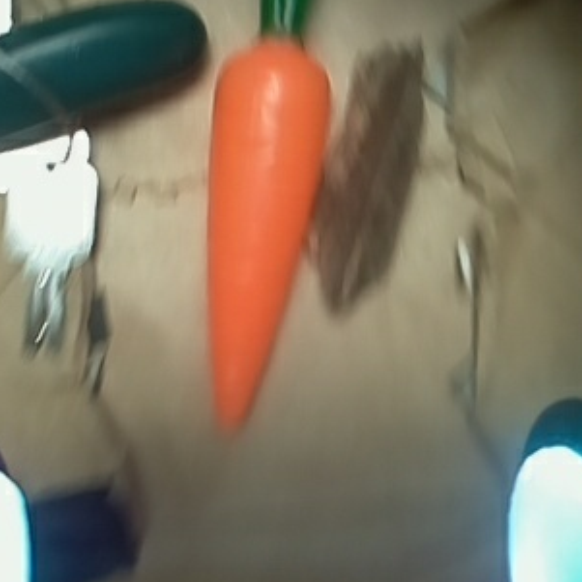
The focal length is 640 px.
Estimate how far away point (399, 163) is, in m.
0.174
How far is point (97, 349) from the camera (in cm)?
17.2
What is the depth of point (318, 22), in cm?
17.5
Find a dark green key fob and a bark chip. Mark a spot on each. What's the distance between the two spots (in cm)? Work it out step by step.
Dark green key fob: pixel (64, 70), depth ≈ 16.3 cm
Bark chip: pixel (370, 174), depth ≈ 17.4 cm
Offset across the image ≈ 8.4 cm
Depth offset = 17.4 - 16.3 = 1.1 cm
Straight-line distance = sqrt(offset across the image^2 + depth offset^2) = sqrt(8.4^2 + 1.1^2) = 8.5 cm
